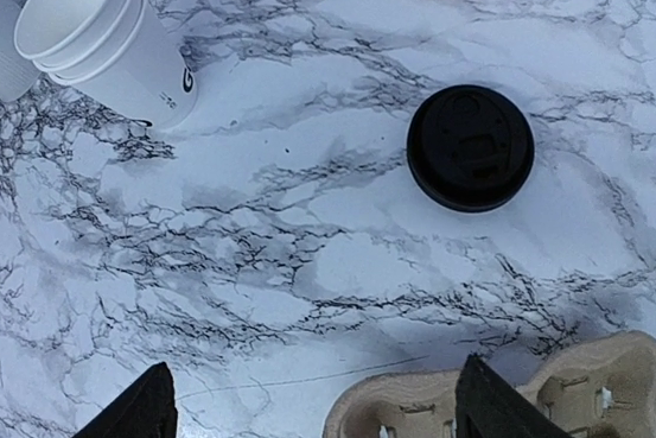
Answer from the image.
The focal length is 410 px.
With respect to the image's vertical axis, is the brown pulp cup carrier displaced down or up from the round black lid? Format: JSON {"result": "down"}
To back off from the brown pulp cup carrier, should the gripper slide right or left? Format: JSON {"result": "left"}
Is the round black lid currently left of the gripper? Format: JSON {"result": false}
